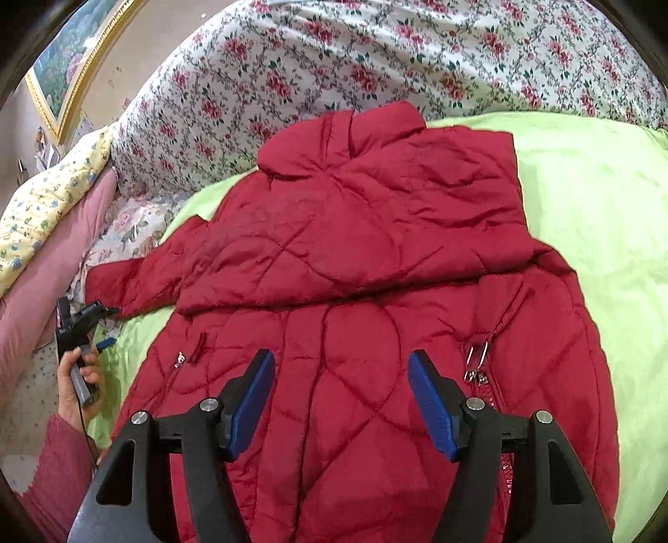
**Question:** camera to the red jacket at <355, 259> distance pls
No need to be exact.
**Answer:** Its depth is about 21 cm.

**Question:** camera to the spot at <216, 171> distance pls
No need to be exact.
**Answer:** Its depth is about 49 cm.

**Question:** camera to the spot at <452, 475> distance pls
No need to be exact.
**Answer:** Its depth is about 10 cm.

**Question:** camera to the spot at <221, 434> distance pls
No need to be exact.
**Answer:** Its depth is about 6 cm.

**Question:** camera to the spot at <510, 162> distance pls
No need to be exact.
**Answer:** Its depth is about 19 cm.

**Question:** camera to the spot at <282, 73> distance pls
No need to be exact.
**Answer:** Its depth is about 31 cm.

